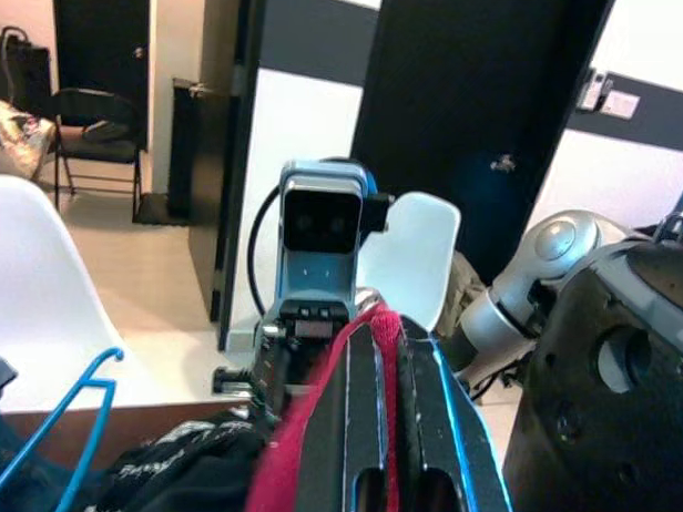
how far past the red fabric near (387,336) is the spot at (75,328), depth-wise
Give it in inches.
29.7
Not the pixel distance, the real one: how far is the spot at (617,329) from the red fabric near (387,336)? Give it in inches.
8.6
Is the spot at (333,184) in excess of 5.4 inches from the lens? Write 1 for yes and 0 for no.
1
How much distance separates the camera from the spot at (631,370)? Give it in inches.
9.5
Which of the spot at (352,471) and the spot at (483,371) is the camera farther from?
spot at (483,371)
Answer this for the image: the spot at (617,329) closer to the camera than the spot at (395,318)? Write 1 for yes and 0 for no.
0
The spot at (333,184) to the spot at (75,328), how far? Give it in inches.
31.7
Checking: how far is the spot at (483,371) from the spot at (352,471)? Give it in inches.
13.9
